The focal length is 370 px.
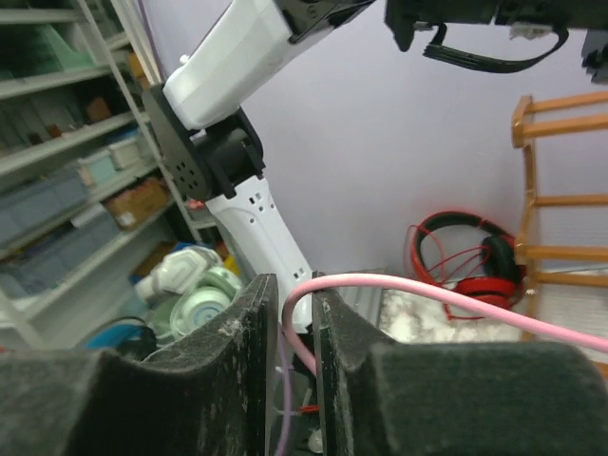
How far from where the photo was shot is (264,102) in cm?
66.7

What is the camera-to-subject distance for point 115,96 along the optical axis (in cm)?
234.7

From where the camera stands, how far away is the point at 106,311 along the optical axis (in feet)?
7.453

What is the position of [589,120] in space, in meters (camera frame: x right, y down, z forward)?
(0.286, -0.112, 0.373)

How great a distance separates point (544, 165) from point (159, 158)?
7.607ft

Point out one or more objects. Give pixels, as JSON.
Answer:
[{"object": "cable", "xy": [427, 294]}]

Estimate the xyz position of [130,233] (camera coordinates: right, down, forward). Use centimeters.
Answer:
(-105.7, 1.5, 222.2)

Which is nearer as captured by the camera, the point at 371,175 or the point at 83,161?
the point at 371,175

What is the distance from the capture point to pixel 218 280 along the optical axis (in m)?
0.773

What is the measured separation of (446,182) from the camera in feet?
2.121

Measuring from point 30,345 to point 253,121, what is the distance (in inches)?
66.26

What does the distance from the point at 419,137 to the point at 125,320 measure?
667 mm

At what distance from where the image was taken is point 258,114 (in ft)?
2.248

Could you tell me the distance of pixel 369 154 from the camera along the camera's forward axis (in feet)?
2.172

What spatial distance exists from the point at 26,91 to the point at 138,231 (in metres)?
0.900

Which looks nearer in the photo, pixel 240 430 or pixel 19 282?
pixel 240 430

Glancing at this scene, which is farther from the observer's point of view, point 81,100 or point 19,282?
point 81,100

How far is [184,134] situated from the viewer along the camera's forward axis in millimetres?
376
